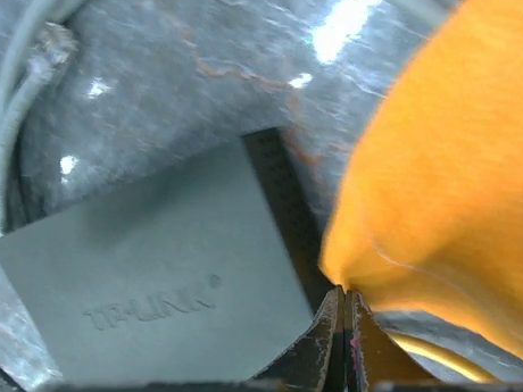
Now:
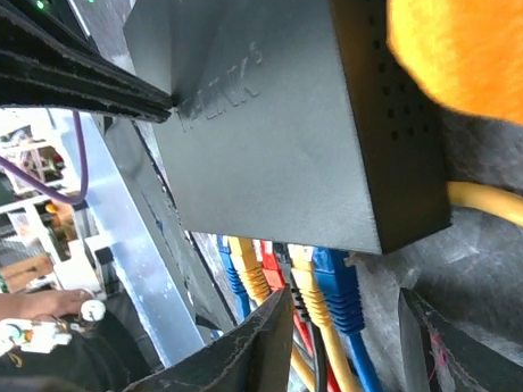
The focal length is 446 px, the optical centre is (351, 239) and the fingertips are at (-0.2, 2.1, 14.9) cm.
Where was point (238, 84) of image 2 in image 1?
[186, 298]
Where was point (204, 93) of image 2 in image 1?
[134, 302]
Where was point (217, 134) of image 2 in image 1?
[157, 331]
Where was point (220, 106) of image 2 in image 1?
[160, 311]
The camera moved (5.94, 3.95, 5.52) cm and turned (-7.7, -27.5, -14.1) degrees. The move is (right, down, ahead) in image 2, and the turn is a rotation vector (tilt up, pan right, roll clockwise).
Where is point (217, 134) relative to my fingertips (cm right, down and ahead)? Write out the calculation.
In image 1: (157, 331)
Lens distortion: small
With the camera's turn undone = (157, 331) rotated by (7.7, 27.5, 14.1) degrees = (374, 244)
Shift in x = 374 - 217 = 157 px
Pixels from centre = 374 - 351 = 23 px
Depth = (focal length * move right - pixels from centre * move ahead) / shift = (446 * 5.94 - 23 * 5.52) / 157 = (2649.24 - 126.96) / 157 = 2522.28 / 157 = 16.1 cm
Right of the camera = (x - centre x) * depth / focal length = (217 - 351) * 16.1 / 446 = -4.8 cm
Down from the camera = (y - centre y) * depth / focal length = (134 - 239) * 16.1 / 446 = -3.8 cm
Offset = (right, down, depth) - fingertips = (-4.8, -3.8, 16.1) - (-0.2, 2.1, 14.9) = (-4.6, -5.9, 1.2) cm
Would the fingertips close on that exact spot? no
